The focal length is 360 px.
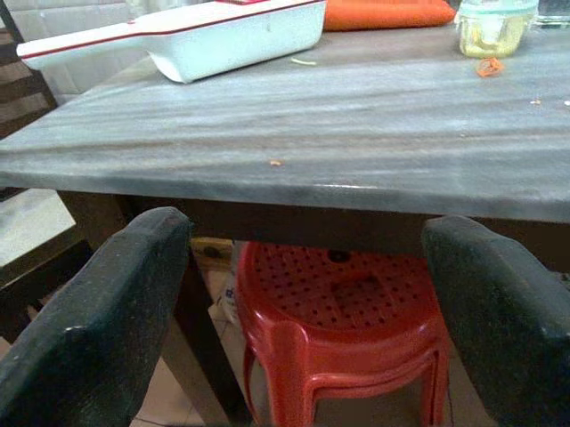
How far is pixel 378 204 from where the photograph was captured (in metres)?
0.194

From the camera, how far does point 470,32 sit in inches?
12.73

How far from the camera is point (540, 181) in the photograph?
0.569ft

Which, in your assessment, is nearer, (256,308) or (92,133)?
(92,133)

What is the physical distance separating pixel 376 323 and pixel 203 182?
289 mm

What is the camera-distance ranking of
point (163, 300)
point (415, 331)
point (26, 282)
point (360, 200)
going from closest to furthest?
1. point (163, 300)
2. point (360, 200)
3. point (415, 331)
4. point (26, 282)

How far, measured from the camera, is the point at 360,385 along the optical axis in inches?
16.82

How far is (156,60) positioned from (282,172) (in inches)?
9.46

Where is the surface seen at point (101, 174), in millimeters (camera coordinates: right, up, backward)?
(-122, 23, -235)

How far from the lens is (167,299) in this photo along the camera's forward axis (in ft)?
0.275

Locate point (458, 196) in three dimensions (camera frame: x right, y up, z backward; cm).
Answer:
(8.3, 0.7, -17.7)

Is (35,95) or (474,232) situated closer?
(474,232)

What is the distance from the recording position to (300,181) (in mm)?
199

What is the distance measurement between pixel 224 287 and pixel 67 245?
36.2 centimetres

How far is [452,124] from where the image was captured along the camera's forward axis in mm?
221

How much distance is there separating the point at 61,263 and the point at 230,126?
0.571 meters

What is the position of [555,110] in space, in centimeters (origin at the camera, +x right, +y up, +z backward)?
(16.4, 6.1, -22.2)

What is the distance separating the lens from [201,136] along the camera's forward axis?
0.250m

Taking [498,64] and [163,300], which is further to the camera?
[498,64]

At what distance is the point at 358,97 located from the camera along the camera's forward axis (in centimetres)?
26.9

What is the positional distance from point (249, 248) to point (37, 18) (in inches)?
36.46

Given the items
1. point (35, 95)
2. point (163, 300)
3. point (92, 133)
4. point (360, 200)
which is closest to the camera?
point (163, 300)

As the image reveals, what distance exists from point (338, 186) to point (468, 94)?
13.4 cm
